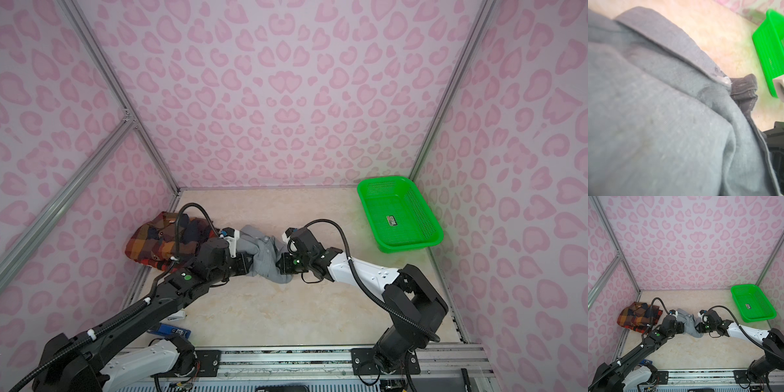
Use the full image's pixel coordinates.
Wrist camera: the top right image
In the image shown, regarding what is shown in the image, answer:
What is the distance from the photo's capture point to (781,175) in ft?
0.386

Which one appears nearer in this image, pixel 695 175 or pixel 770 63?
pixel 695 175

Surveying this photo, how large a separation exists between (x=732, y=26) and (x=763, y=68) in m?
0.220

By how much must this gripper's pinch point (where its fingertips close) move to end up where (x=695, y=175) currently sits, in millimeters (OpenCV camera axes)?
(0, 4, -12)

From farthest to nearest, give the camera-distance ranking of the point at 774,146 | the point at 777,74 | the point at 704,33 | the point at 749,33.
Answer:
1. the point at 749,33
2. the point at 777,74
3. the point at 704,33
4. the point at 774,146

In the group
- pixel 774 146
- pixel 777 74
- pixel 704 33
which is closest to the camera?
pixel 774 146

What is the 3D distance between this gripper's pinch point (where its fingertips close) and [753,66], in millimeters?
482

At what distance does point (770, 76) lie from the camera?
432mm

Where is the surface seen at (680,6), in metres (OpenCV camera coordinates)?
(-0.015, -0.264, 0.341)

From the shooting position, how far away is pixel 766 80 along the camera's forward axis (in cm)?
45.4

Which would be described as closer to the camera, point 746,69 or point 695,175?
point 695,175

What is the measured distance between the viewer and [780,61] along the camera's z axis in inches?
15.24

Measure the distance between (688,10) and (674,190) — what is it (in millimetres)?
427

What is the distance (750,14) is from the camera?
0.539m

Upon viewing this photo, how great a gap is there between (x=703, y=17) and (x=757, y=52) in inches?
11.69

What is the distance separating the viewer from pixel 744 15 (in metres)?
0.541

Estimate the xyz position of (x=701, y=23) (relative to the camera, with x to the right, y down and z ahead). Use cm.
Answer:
(5.5, -23.5, 36.6)

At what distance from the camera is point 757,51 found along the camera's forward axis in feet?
1.569

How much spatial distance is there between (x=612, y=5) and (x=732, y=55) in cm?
36.7

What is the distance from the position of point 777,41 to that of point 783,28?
0.240 meters

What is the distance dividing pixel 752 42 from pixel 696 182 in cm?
59.7

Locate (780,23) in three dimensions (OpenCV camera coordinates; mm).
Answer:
(448, -331, 481)

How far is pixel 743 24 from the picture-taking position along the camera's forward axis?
0.493 meters

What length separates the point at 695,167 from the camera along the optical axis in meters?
0.085

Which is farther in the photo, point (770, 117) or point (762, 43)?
point (762, 43)
